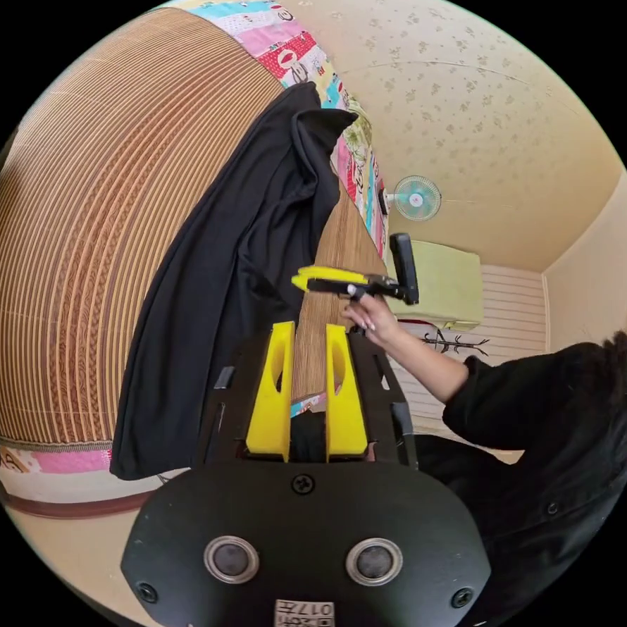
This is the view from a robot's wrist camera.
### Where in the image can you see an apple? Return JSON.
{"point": null}

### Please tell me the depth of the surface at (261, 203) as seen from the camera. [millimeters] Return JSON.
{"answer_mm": 339}

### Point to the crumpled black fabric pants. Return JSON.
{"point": [239, 280]}

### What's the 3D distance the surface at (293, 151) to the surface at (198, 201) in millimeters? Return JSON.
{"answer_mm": 278}

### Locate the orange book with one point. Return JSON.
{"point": null}

